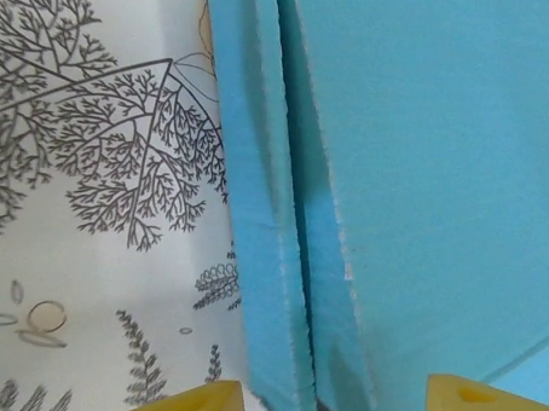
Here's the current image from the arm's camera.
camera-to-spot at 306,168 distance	113 mm
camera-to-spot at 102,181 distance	116 mm
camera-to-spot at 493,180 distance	141 mm
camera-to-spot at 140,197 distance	121 mm
